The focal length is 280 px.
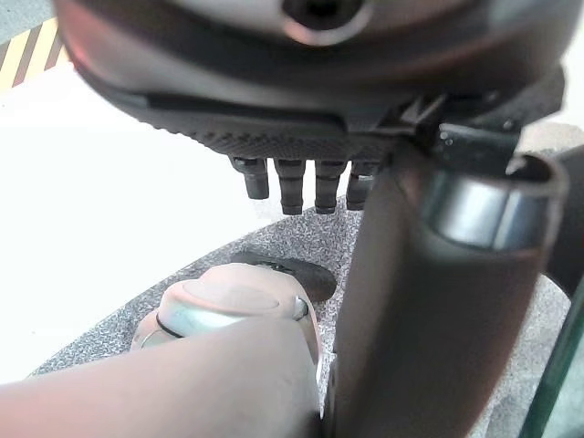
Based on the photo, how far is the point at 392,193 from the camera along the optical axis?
0.064 meters

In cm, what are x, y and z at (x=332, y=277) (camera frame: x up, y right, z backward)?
(-9.1, 5.0, -51.8)

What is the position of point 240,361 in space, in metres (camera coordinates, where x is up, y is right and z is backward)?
(-0.057, -0.028, -0.120)

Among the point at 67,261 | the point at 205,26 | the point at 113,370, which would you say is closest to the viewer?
the point at 205,26

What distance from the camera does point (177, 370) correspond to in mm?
76

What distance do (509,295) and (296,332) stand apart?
12.6 centimetres

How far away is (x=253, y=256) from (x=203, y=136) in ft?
1.523

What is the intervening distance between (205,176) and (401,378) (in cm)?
51.1

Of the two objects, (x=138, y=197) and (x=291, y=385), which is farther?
(x=138, y=197)

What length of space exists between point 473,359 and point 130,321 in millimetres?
578

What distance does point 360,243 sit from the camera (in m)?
0.089

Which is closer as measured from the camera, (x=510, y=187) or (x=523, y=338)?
(x=510, y=187)

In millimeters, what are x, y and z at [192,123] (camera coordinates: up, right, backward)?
(23, -25, -61)

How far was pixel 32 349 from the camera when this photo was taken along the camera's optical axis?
480mm

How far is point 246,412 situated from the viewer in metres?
0.098

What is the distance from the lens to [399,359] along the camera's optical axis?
71 mm

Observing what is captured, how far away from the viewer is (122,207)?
1.646 feet

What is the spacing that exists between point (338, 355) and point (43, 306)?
613 millimetres

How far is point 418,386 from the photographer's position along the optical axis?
0.230 ft

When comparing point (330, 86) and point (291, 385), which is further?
point (291, 385)

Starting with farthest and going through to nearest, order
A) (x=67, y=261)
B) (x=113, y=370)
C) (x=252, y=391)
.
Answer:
1. (x=67, y=261)
2. (x=252, y=391)
3. (x=113, y=370)

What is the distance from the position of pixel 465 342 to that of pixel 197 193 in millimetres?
521

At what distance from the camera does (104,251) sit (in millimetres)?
495
